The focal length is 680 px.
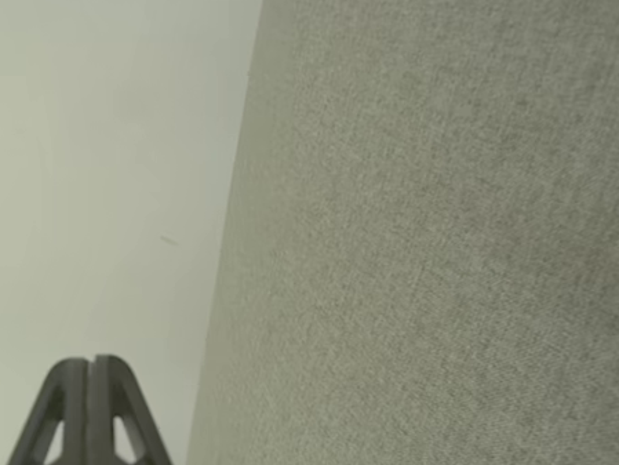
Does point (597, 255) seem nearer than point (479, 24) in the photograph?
Yes

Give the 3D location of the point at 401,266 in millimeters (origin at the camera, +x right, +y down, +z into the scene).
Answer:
(30, 13, 254)

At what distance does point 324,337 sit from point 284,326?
0.05 m

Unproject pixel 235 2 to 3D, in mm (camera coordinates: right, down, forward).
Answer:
(-63, -188, 582)

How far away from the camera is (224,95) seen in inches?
23.89

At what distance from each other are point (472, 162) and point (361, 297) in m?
0.07

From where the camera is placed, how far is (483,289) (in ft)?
0.71

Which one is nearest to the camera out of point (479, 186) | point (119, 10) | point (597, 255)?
point (597, 255)

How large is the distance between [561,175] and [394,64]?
9.7cm

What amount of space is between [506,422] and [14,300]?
0.52 metres

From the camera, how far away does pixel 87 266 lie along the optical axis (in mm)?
622

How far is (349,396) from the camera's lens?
277mm

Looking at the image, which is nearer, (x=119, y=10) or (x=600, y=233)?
(x=600, y=233)

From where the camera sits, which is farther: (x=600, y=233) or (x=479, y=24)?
(x=479, y=24)

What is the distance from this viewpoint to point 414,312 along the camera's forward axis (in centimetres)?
24.5

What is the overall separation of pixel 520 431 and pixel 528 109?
8.5cm

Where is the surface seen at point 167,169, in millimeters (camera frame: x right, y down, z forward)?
(-126, -58, 613)

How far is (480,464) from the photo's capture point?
0.21 meters

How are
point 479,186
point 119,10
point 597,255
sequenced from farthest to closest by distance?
point 119,10, point 479,186, point 597,255

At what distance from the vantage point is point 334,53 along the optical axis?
32.1 centimetres

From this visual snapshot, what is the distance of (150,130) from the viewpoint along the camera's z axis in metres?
0.60

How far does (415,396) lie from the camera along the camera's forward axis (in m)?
0.24

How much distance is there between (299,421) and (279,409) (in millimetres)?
28
